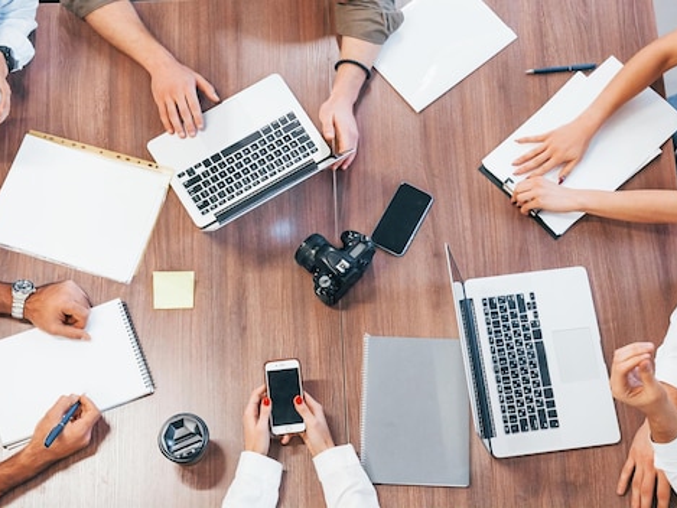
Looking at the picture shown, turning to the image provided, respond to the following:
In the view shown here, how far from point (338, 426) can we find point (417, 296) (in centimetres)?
29

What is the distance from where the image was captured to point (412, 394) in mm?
1453

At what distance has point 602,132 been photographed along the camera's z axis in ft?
5.26

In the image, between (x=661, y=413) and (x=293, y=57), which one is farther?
(x=293, y=57)

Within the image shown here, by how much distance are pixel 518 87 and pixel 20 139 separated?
102cm

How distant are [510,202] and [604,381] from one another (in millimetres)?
388

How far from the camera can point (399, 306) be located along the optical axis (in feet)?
4.91

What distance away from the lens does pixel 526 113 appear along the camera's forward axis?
1613 mm

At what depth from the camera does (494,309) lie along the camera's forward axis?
1.49 meters

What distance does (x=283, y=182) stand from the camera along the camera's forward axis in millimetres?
1518

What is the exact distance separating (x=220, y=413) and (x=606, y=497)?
2.35 ft

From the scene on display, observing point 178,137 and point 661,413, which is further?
point 178,137

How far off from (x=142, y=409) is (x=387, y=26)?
90 cm

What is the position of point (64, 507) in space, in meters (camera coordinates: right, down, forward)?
(-0.49, 0.45, 1.40)

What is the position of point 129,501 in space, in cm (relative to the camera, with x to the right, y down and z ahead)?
(-37, 44, 140)

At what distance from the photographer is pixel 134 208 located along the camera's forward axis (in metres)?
1.54

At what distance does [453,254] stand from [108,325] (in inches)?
26.5

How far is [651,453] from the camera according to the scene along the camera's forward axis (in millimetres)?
1375

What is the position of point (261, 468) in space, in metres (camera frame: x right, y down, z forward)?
(-0.13, 0.37, 1.37)

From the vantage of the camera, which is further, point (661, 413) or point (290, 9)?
point (290, 9)

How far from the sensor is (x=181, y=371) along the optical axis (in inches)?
57.7
